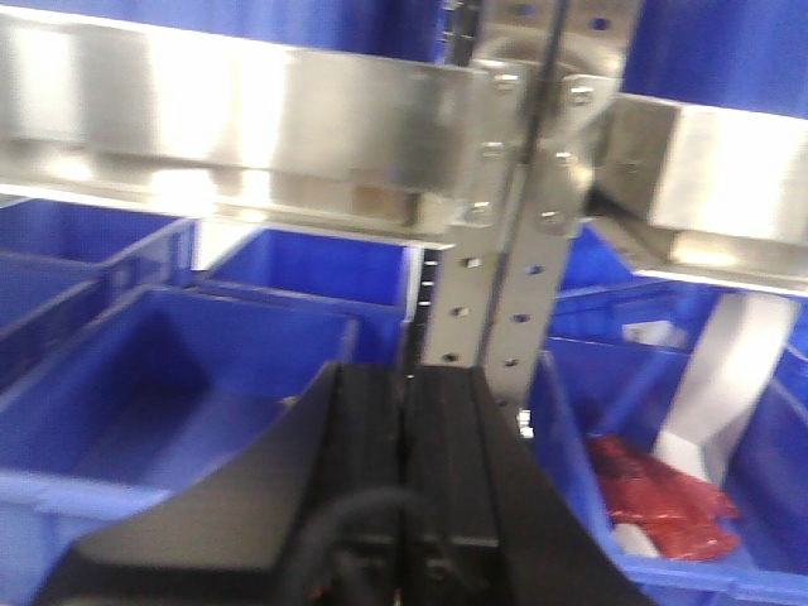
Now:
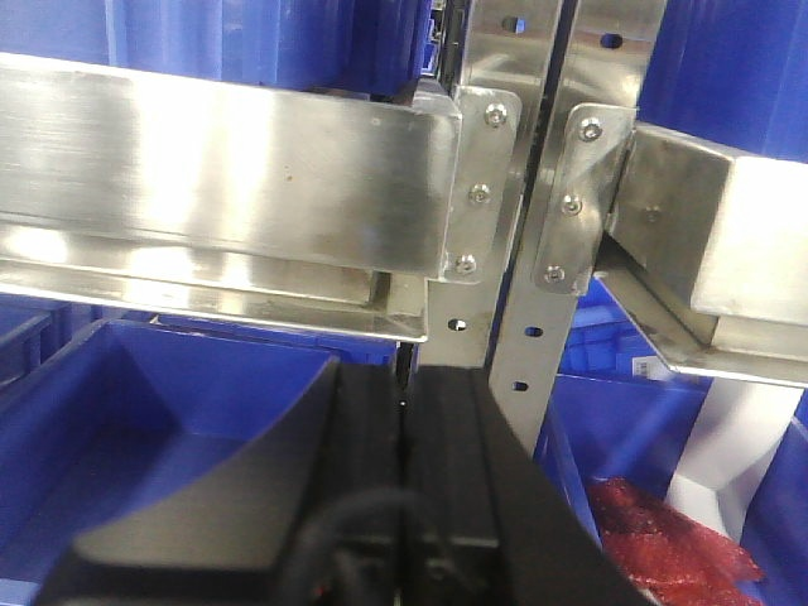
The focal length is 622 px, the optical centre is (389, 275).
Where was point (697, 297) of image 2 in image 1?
[652, 214]
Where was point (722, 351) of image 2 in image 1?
[683, 264]
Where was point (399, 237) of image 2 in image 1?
[433, 167]
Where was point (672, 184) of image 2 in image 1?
[642, 135]
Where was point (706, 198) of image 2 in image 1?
[665, 140]
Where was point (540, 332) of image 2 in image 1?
[538, 270]
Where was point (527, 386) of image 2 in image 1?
[525, 319]
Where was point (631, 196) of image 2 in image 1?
[615, 152]
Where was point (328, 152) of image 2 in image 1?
[383, 100]
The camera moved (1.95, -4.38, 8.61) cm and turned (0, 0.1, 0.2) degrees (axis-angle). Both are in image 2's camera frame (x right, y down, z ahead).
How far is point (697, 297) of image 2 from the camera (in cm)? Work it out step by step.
In image 1: (652, 214)
Lens distortion: small
Without the rotation = (652, 214) rotated by (0, -0.1, -0.2) degrees = (651, 213)
Disparity in y = 213 − 297 = -84 px
Pixels from centre = 213 − 275 = -62 px
Depth = (focal length × move down − pixels from centre × move ahead) / disparity = (622 × (-4.38) − (-62) × 8.61) / (-84) = (-2724.36 − (-533.82)) / (-84) = -2190.54 / (-84) = 26.1 cm
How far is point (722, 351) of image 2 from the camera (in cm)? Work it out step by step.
In image 1: (683, 264)
Lens distortion: small
Without the rotation = (683, 264) rotated by (0, -0.1, -0.2) degrees = (682, 263)
Disparity in y = 263 − 351 = -88 px
Pixels from centre = 263 − 275 = -12 px
Depth = (focal length × move down − pixels from centre × move ahead) / disparity = (622 × (-4.38) − (-12) × 8.61) / (-88) = (-2724.36 − (-103.32)) / (-88) = -2621.04 / (-88) = 29.8 cm
